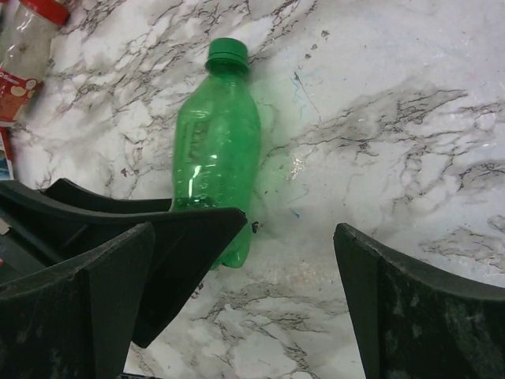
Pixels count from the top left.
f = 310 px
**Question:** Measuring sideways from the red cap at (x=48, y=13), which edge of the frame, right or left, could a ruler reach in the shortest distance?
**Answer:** left

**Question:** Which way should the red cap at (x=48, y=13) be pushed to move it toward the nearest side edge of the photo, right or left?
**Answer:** left

